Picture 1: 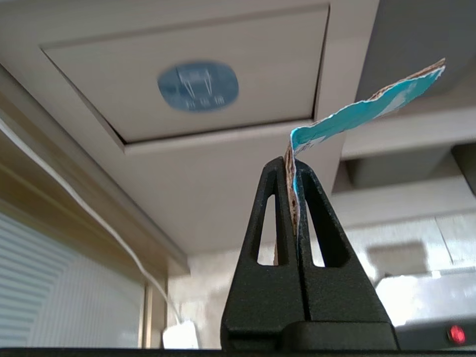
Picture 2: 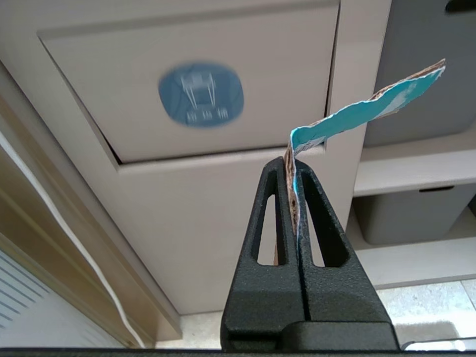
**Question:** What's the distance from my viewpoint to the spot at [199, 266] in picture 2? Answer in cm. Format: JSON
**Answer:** {"estimate_cm": 67.7}

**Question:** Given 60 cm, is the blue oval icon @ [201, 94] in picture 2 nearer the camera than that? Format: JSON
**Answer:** {"estimate": true}

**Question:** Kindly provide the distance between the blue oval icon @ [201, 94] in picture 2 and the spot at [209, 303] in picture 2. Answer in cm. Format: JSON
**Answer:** {"estimate_cm": 60.3}

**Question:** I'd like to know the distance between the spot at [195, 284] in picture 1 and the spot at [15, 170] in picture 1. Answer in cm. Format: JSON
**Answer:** {"estimate_cm": 64.2}

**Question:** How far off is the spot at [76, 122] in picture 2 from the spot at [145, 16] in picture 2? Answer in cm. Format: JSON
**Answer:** {"estimate_cm": 16.2}

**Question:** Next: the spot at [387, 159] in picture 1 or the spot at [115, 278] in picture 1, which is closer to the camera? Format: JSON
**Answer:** {"estimate": "spot at [115, 278] in picture 1"}

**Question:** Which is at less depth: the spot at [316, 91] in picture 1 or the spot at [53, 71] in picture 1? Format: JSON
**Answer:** {"estimate": "spot at [53, 71] in picture 1"}

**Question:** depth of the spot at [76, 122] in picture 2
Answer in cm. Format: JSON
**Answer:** {"estimate_cm": 40.2}

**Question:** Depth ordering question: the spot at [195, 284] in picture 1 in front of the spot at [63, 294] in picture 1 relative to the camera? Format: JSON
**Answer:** {"estimate": false}

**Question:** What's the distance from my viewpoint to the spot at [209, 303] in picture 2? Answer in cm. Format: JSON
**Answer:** {"estimate_cm": 82.7}

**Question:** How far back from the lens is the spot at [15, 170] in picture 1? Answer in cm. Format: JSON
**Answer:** {"estimate_cm": 43.4}

